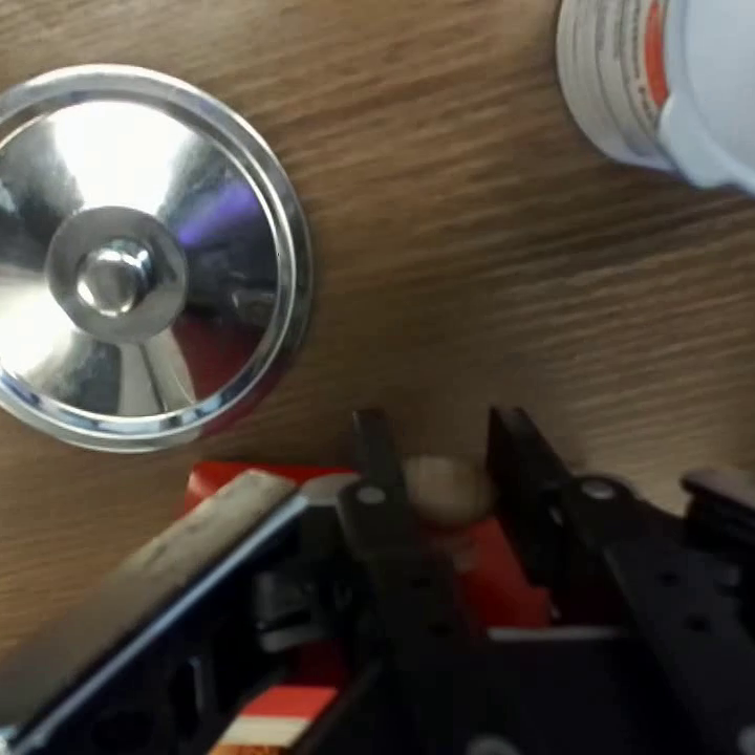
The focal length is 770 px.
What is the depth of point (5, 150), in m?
0.20
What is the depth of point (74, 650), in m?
0.09
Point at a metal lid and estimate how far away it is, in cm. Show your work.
Pixel: (115, 237)
Edge pixels: (9, 411), (221, 104)
Span in pixels = √((221 − 9)² + (411 − 104)²) = 373 px
True span ≈ 10.2 cm
Distance from the camera = focal length × true span ÷ span in pixels = 770 × 10.2 ÷ 373 = 21.1 cm
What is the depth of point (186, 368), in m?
0.21
